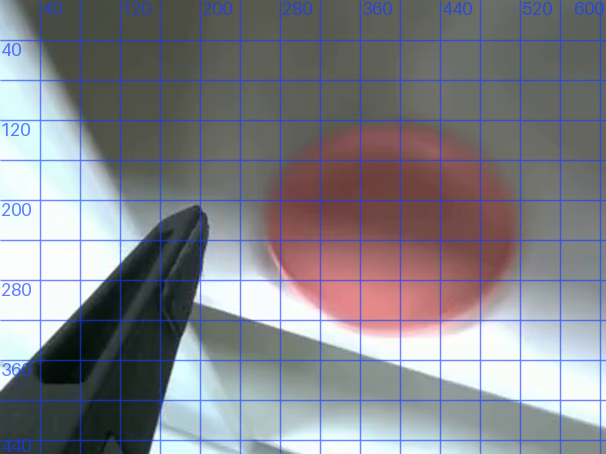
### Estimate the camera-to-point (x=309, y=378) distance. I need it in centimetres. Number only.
58.8

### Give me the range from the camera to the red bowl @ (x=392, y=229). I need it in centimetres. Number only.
33.7

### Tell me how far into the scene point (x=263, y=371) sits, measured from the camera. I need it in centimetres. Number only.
60.4

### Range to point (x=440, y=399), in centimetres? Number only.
54.1

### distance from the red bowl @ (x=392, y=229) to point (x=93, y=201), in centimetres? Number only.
17.1

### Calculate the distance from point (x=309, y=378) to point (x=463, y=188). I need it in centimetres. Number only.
32.9

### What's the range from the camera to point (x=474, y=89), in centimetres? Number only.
42.6

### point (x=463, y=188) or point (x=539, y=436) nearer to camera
point (x=463, y=188)

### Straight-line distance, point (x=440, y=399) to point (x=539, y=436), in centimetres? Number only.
10.4

